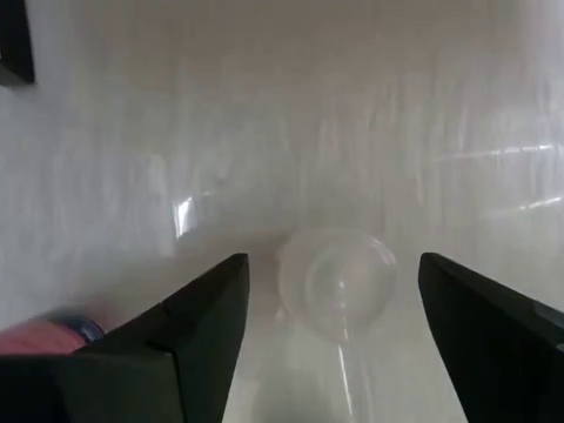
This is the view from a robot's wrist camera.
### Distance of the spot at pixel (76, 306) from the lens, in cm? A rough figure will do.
16 centimetres

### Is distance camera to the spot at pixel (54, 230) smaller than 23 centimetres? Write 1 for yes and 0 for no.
1

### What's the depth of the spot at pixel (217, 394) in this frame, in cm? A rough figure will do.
8 centimetres

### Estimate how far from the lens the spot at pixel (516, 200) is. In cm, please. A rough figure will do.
17 centimetres

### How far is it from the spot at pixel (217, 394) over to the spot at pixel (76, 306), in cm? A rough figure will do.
10 centimetres

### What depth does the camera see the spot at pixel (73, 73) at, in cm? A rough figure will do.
16 centimetres

